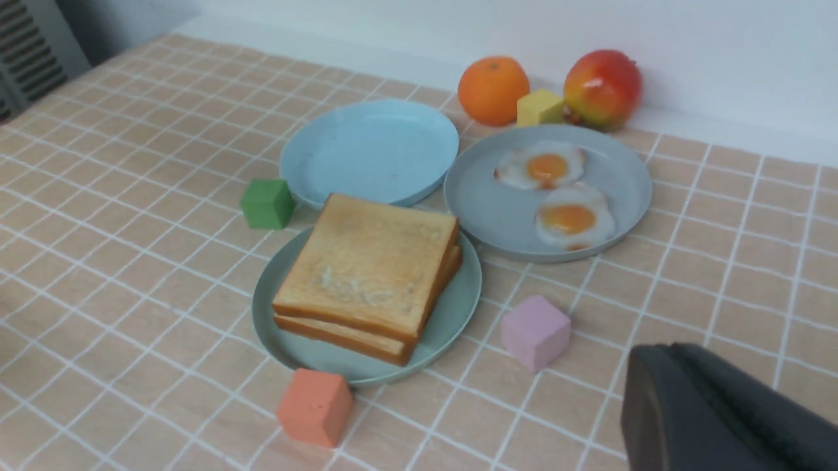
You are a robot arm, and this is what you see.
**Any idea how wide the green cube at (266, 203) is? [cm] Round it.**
approximately 5 cm

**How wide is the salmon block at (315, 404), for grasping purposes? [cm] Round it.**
approximately 5 cm

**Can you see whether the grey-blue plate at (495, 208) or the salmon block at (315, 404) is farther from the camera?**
the grey-blue plate

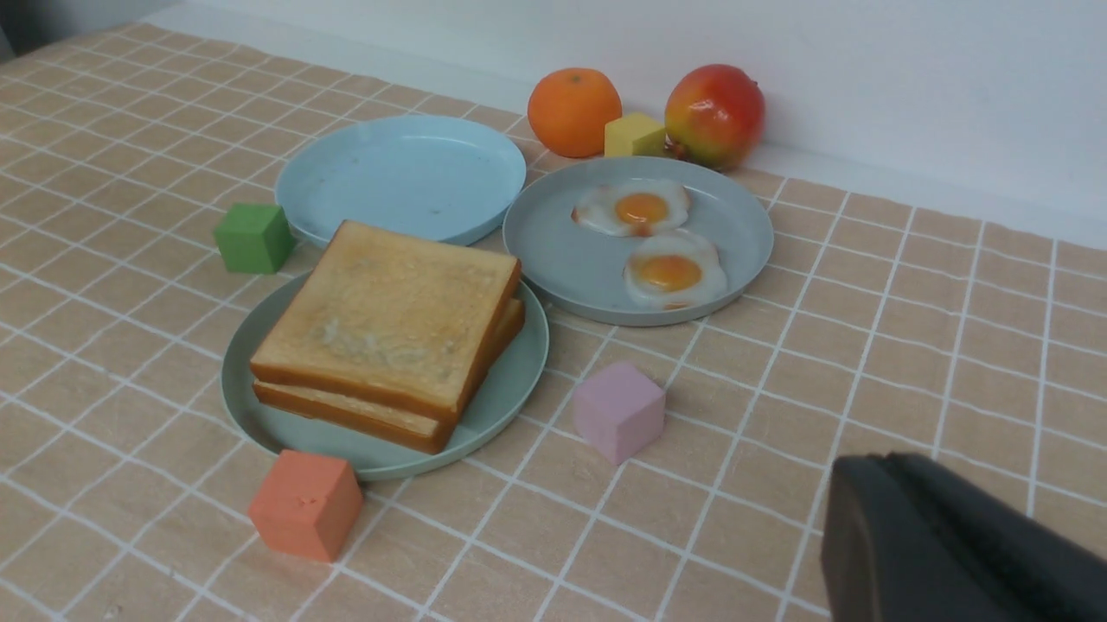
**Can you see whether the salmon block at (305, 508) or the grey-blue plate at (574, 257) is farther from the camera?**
the grey-blue plate

